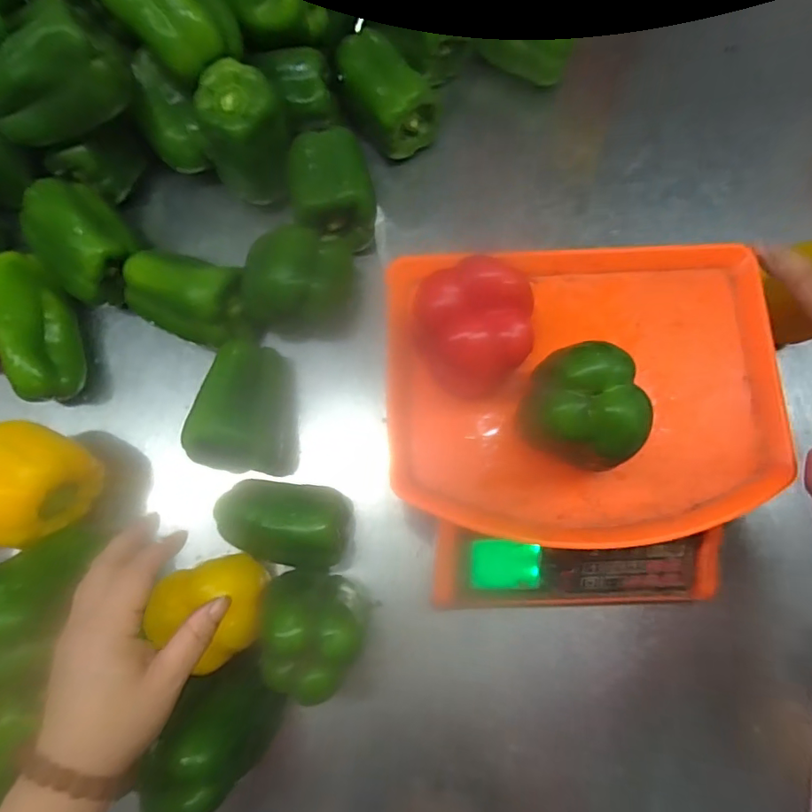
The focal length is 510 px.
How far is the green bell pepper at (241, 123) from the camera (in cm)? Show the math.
Edges: (228, 57), (260, 206)
Actual size: about 14.3 cm
Size in pixels = sqrt((260 - 228)^2 + (206 - 57)^2) = 152 px
Distance from the camera = focal length * actual size / size in pixels = 510 * 14.3 / 152 = 48.0 cm
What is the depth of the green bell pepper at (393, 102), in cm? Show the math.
Edges: (339, 44), (429, 145)
Actual size: about 14.1 cm
Size in pixels = sqrt((429 - 339)^2 + (145 - 44)^2) = 135 px
Distance from the camera = focal length * actual size / size in pixels = 510 * 14.1 / 135 = 53.3 cm
